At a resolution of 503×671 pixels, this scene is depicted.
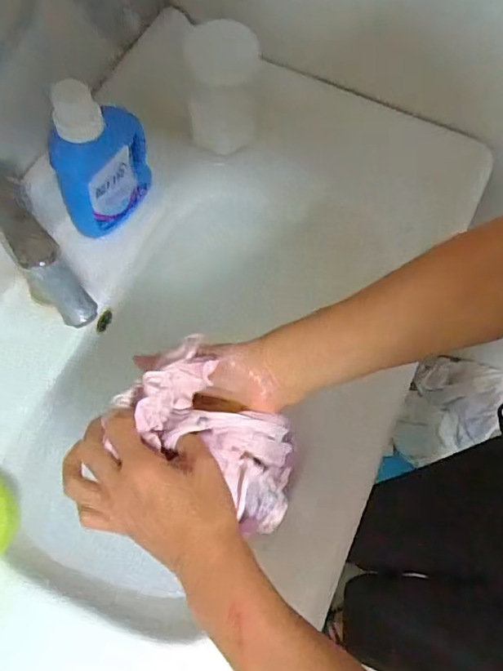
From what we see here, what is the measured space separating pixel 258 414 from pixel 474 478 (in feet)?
1.230

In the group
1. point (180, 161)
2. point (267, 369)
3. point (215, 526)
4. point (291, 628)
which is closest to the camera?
point (291, 628)

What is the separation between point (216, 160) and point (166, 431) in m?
0.397

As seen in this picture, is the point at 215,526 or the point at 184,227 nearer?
the point at 215,526

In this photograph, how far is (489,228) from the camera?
36.4cm

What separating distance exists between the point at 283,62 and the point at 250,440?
53.5 centimetres

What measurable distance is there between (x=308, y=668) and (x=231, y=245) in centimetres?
51.5

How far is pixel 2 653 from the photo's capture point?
45.6 cm

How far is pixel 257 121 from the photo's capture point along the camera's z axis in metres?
0.640

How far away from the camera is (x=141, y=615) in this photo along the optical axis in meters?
0.489

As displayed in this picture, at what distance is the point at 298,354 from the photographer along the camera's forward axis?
0.397 m

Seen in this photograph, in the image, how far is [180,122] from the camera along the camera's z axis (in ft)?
2.341

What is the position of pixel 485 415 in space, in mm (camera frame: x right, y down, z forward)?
(502, 171, 1091)

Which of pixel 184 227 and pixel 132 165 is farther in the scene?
pixel 184 227

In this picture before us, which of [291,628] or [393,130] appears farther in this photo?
[393,130]

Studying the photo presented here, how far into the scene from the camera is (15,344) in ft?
1.876

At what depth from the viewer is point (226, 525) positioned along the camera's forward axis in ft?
1.128

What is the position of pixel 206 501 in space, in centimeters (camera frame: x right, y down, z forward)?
(-3.1, 11.5, 35.0)

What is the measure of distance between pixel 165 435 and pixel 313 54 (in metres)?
0.536

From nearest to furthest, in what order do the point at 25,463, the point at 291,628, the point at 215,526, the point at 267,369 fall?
1. the point at 291,628
2. the point at 215,526
3. the point at 267,369
4. the point at 25,463

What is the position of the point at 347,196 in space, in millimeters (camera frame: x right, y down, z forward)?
(131, -190, 693)

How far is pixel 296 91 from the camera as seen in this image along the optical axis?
648mm

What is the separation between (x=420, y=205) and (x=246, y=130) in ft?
0.848
